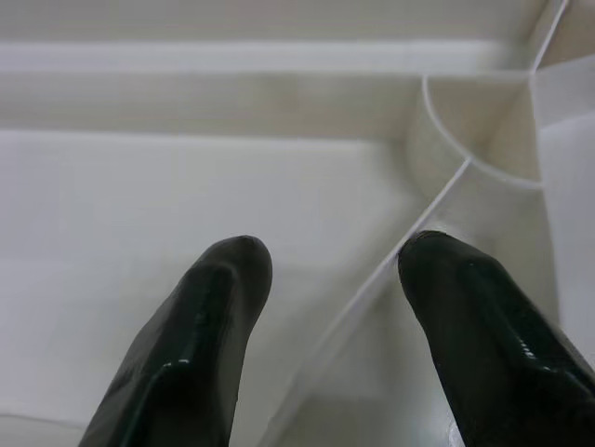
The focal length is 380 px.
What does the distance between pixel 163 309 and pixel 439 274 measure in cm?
5.5

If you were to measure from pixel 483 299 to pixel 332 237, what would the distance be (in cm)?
7.2

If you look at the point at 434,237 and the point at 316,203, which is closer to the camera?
the point at 434,237

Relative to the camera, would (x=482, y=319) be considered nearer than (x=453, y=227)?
Yes

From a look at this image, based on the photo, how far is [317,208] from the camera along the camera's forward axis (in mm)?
138

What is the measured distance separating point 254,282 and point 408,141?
3.30 inches

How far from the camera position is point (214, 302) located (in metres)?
0.065

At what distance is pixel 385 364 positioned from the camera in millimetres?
103

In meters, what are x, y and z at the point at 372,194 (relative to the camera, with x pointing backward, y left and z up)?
(-0.139, -0.026, 0.010)

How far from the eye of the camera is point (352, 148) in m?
0.146

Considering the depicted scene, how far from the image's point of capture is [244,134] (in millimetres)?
162

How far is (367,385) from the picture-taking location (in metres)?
0.101

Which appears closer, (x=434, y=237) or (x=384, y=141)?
(x=434, y=237)

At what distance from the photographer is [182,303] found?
0.065 metres

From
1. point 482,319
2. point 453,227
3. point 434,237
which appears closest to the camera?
point 482,319

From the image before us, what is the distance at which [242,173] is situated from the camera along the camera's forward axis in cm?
15.5

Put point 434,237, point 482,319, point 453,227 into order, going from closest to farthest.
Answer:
point 482,319 < point 434,237 < point 453,227

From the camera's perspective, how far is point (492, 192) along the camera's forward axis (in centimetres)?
11.4

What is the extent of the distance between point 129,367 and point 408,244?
0.071m

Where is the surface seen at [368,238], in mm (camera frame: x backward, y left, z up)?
(-130, -24, -6)

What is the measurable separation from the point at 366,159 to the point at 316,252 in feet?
0.135

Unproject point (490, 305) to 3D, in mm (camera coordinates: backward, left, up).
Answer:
(-63, -32, -14)
